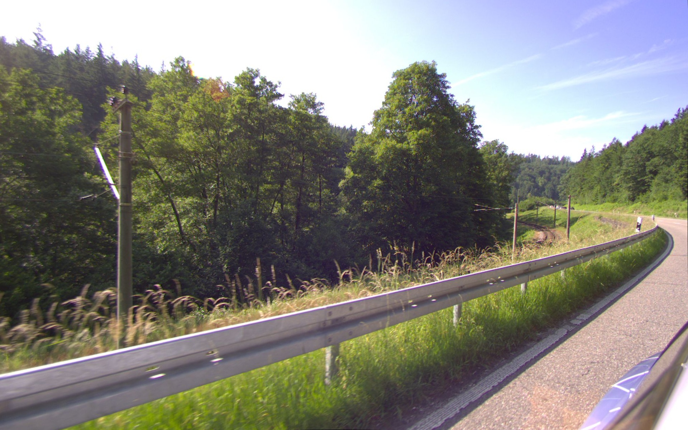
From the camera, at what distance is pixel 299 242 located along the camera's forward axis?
35.4 metres

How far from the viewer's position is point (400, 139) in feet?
137

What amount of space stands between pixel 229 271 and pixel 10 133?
14.7m

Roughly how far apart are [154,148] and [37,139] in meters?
9.70

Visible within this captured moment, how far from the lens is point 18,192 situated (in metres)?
22.5

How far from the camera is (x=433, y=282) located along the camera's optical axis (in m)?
27.5

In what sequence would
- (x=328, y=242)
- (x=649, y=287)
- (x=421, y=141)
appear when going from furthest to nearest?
(x=421, y=141) > (x=328, y=242) > (x=649, y=287)

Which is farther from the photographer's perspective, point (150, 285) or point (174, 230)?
point (174, 230)

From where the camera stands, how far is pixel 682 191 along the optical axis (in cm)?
7777

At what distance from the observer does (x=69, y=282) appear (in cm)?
2105

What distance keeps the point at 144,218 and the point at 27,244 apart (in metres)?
13.7

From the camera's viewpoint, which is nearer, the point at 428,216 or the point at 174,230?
the point at 174,230

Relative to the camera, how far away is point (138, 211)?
30.4 meters

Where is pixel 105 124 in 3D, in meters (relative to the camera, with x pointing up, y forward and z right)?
(7.05, 30.22, -19.83)

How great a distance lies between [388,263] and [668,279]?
104 feet

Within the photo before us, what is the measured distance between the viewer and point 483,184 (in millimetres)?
55726

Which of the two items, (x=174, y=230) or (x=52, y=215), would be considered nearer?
(x=52, y=215)

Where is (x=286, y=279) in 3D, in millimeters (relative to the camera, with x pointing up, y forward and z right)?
(-5674, 30524, -4574)

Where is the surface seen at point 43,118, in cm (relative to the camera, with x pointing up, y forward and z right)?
(642, 2578, -2147)

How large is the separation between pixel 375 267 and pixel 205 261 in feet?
58.3

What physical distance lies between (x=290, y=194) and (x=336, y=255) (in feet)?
62.9

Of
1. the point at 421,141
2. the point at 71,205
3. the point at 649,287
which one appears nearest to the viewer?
the point at 649,287

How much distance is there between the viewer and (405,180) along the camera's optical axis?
152 feet
